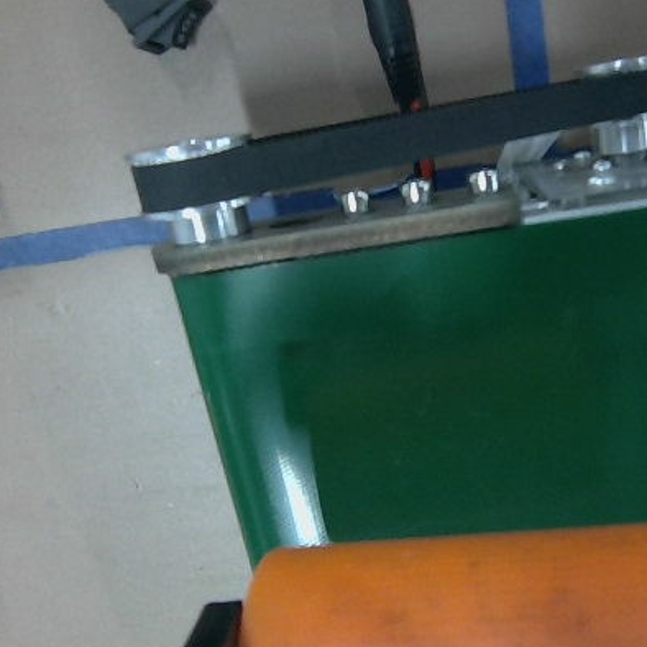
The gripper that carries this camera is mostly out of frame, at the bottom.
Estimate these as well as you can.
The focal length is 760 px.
Could you tell me how far to the left or right the plain orange cylinder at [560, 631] is from the fingers? Report lengths in mm. A rough figure will do. Say it as you would aloud.
Answer:
right thirteen millimetres
